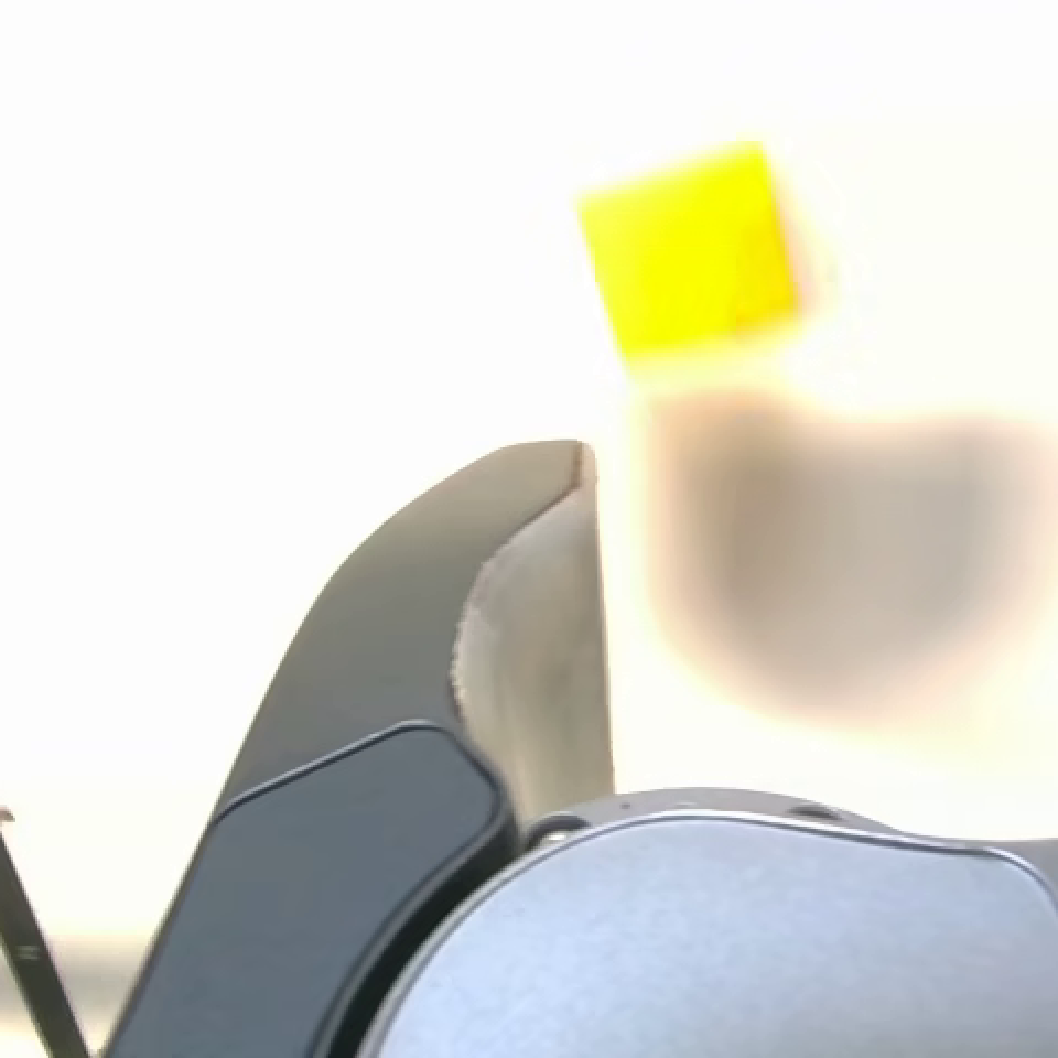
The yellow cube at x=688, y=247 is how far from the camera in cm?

About 21.3 centimeters

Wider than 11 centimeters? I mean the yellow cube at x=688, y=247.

No

